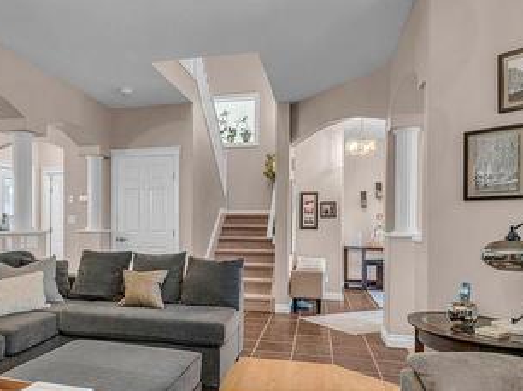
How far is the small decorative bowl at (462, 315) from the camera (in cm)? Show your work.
Edge pixels: (447, 316), (477, 316)
Physical span ≈ 15.4 cm
Span in pixels = 477 − 447 = 30 px
Focal length ≈ 450 px
Distance from the camera = focal length × physical span / span in pixels = 450 × 15.4 / 30 = 231.0 cm
